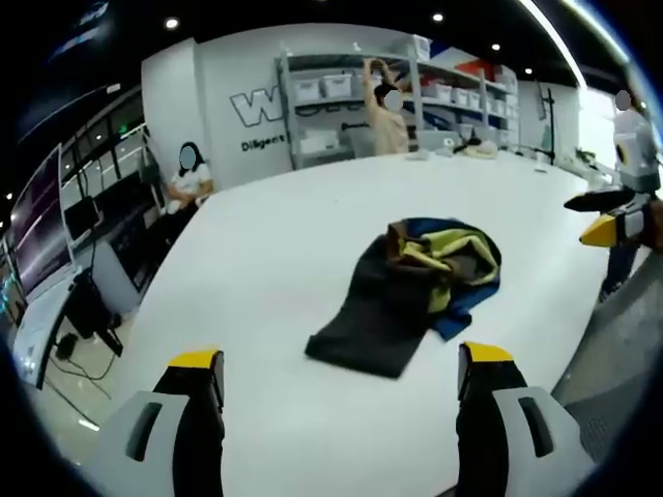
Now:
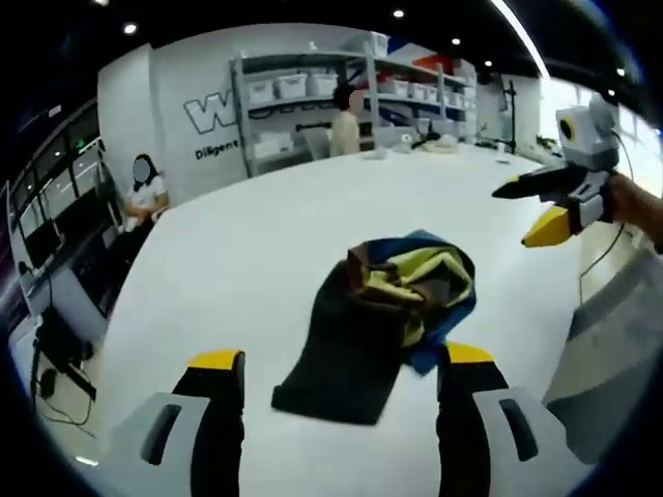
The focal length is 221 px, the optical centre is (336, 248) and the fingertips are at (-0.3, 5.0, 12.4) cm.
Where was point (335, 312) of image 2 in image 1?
[372, 275]
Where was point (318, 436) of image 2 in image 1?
[344, 383]
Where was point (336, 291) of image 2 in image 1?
[374, 260]
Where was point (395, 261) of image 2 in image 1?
[429, 236]
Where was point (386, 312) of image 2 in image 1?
[418, 274]
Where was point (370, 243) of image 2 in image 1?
[408, 221]
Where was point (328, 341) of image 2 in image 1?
[364, 299]
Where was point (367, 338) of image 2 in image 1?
[399, 299]
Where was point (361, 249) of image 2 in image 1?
[400, 224]
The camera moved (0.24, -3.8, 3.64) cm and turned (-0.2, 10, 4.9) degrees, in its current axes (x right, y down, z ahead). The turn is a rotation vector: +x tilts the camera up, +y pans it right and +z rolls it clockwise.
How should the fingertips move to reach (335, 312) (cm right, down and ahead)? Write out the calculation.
Match in image 1: (372, 275)
Lens distortion: small
Corrected for the turn = (372, 275) rotated by (0.2, -10, -4.9) degrees = (335, 272)
Shift in y = 272 - 312 = -40 px
Pixels from centre = 272 - 248 = 24 px
Depth = (focal length * move down - pixels from centre * move ahead) / shift = (221 * (-3.8) - 24 * 3.64) / (-40) = (-839.8 - 87.36) / (-40) = -927.16 / (-40) = 23.2 cm
Right of the camera ~ -0.1 cm
Down from the camera ~ 6.9 cm
From the fingertips = (right, down, depth) - fingertips = (-0.1, 6.9, 23.2) - (-0.3, 5.0, 12.4) = (0.2, 1.9, 10.8) cm
Would the fingertips close on that exact spot? no
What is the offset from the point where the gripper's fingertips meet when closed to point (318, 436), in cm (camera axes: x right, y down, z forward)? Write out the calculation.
Match in image 1: (344, 383)
Lens distortion: too large to triangulate
Depth ~ 13.9 cm
Right of the camera ~ -1.5 cm
Down from the camera ~ 16.4 cm
From the fingertips = (right, down, depth) - fingertips = (-1.5, 16.4, 13.9) - (-0.3, 5.0, 12.4) = (-1.2, 11.4, 1.5) cm
Would the fingertips close on that exact spot? no
